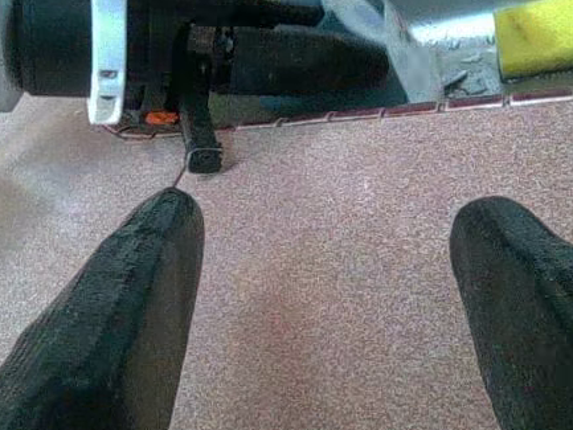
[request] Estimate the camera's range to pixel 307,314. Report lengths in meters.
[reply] The camera is 0.135 meters from pixel 307,314.
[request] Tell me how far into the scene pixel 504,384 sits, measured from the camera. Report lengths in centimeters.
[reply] Looks like 8.3 centimeters.
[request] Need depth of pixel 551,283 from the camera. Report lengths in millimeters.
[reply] About 69 millimeters.
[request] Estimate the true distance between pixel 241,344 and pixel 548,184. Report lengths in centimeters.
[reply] Roughly 8.8 centimeters in a straight line.
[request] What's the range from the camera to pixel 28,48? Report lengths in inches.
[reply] Close to 6.5 inches.
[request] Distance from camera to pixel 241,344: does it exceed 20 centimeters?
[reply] no
